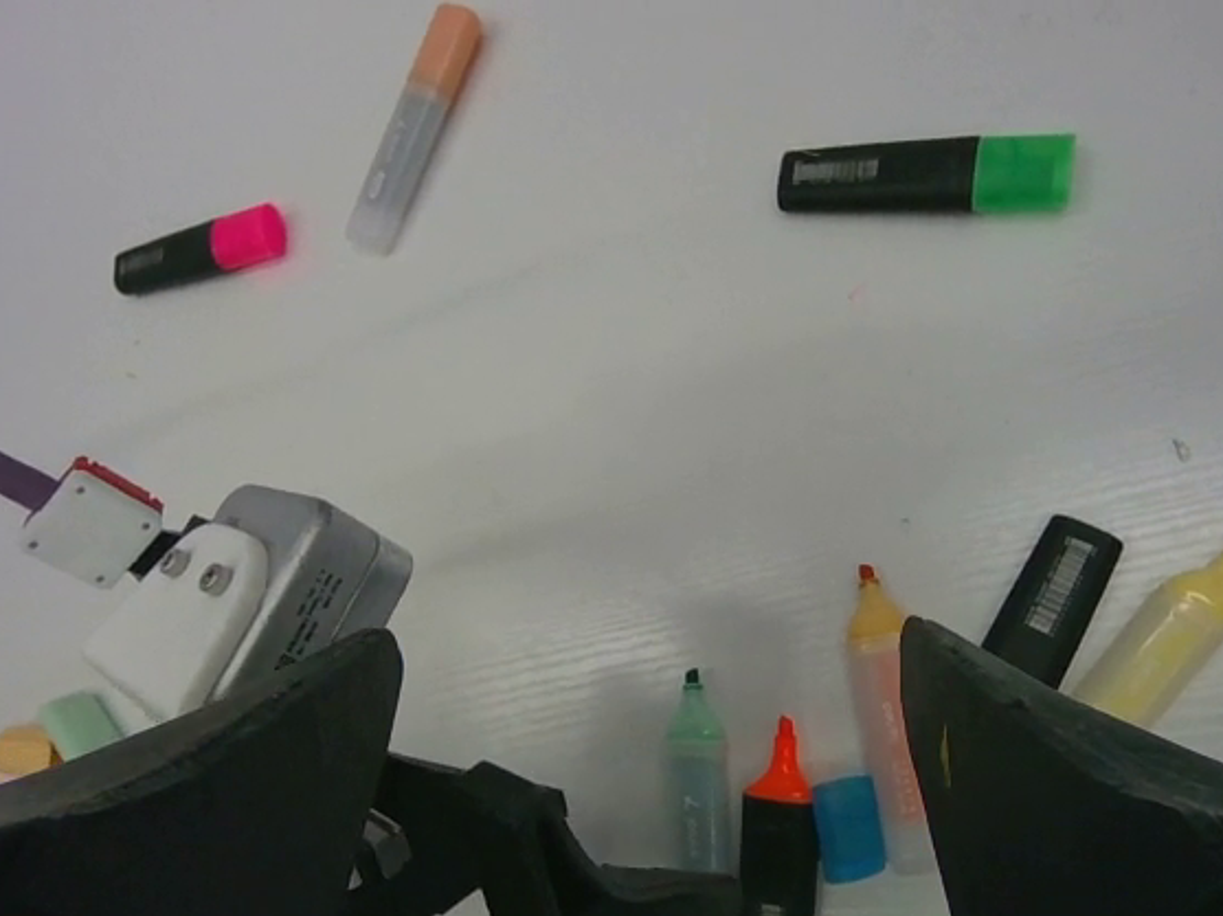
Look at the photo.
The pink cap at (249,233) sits 41.4 centimeters from the camera.
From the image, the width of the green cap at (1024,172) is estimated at 3.2 centimeters.
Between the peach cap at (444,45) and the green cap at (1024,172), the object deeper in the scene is the peach cap.
